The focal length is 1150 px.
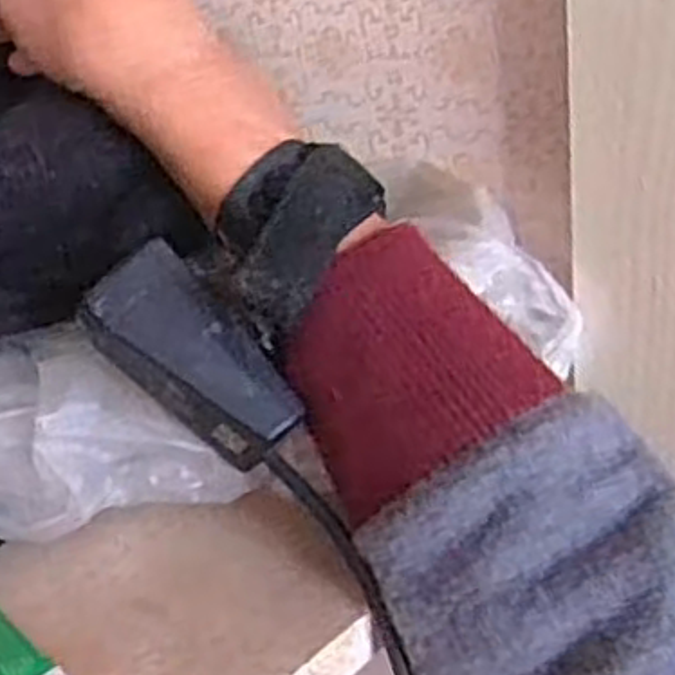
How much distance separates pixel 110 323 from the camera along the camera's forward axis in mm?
325

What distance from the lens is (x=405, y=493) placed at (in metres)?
0.305

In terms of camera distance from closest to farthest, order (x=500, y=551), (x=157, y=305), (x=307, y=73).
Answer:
(x=500, y=551) < (x=157, y=305) < (x=307, y=73)

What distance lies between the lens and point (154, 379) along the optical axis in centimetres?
32.9

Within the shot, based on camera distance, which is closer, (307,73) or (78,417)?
(78,417)

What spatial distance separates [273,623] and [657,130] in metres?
0.178

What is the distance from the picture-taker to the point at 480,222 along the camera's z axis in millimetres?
378

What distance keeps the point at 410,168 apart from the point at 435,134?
0.015m

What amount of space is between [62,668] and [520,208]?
21.6 centimetres

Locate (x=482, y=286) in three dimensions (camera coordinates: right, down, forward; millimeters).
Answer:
(46, -17, 368)

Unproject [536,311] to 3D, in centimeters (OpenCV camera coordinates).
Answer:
(6.3, -0.9, 36.9)

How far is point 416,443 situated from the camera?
305mm

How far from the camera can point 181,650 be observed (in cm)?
30.7

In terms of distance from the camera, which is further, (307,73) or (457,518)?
(307,73)

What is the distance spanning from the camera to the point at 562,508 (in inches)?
11.59

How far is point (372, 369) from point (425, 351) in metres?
0.016

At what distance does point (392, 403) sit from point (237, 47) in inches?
8.19

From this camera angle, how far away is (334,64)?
428mm

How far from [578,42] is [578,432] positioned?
0.392ft

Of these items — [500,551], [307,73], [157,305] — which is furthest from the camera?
[307,73]

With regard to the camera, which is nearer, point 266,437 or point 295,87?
point 266,437

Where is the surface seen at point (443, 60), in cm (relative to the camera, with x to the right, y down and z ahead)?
(3.6, -9.6, 39.8)

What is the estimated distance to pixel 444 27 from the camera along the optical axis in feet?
1.289
